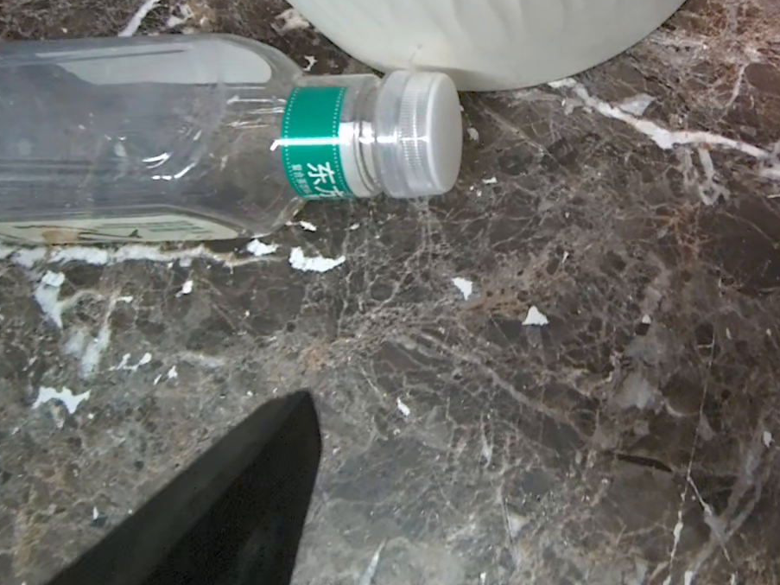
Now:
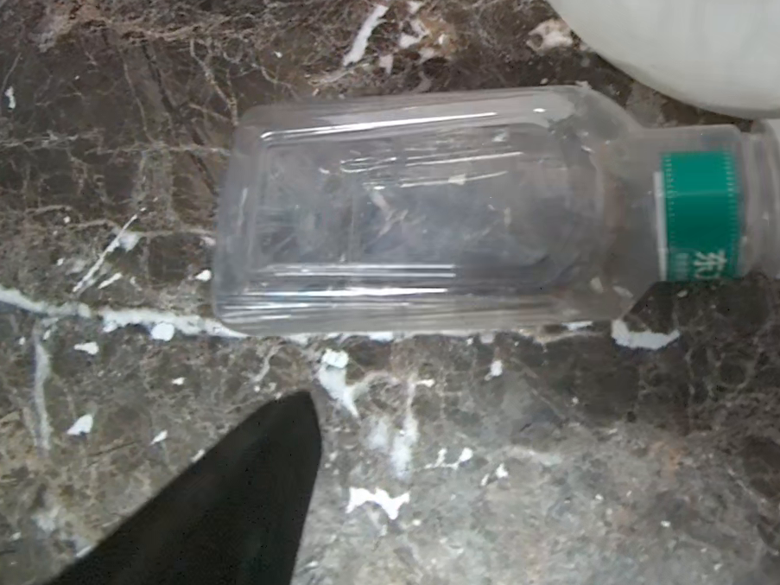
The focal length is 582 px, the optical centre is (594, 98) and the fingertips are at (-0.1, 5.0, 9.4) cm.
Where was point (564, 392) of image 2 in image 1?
[240, 306]
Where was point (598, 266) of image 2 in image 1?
[220, 170]
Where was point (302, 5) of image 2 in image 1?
out of view
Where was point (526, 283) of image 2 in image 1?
[153, 178]
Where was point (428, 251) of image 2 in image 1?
[75, 149]
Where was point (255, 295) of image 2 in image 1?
out of view
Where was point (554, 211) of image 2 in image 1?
[187, 124]
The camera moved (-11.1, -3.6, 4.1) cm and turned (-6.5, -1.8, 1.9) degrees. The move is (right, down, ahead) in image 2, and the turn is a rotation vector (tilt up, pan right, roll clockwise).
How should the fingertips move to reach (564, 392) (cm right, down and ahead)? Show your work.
Match in image 1: (240, 306)
Lens distortion: small
Without the rotation = (240, 306) rotated by (6.5, 1.8, -1.9) degrees = (281, 242)
Disparity in x = 281 - 564 = -283 px
Pixels from centre = 281 - 594 = -313 px
Depth = (focal length · move right - pixels from centre · move ahead) / disparity = (582 · (-11.1) - (-313) · 4.1) / (-283) = (-6460.2 - (-1283.3)) / (-283) = -5176.9 / (-283) = 18.3 cm
Right of the camera ≈ -0.9 cm
Down from the camera ≈ 8.6 cm
Offset = (right, down, depth) - fingertips = (-0.9, 8.6, 18.3) - (-0.1, 5.0, 9.4) = (-0.8, 3.6, 8.9) cm
Would the fingertips close on that exact spot? no
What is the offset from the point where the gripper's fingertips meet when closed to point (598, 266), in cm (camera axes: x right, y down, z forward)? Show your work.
Match in image 1: (220, 170)
Lens distortion: small
Without the rotation = (220, 170) rotated by (6.5, 1.8, -1.9) degrees = (250, 115)
Disparity in x = 250 - 598 = -348 px
Pixels from centre = 250 - 594 = -344 px
Depth = (focal length · move right - pixels from centre · move ahead) / disparity = (582 · (-11.1) - (-344) · 4.1) / (-348) = (-6460.2 - (-1410.4)) / (-348) = -5049.8 / (-348) = 14.5 cm
Right of the camera ≈ 0.1 cm
Down from the camera ≈ 3.9 cm
Offset = (right, down, depth) - fingertips = (0.1, 3.9, 14.5) - (-0.1, 5.0, 9.4) = (0.2, -1.1, 5.1) cm
Would the fingertips close on that exact spot? no
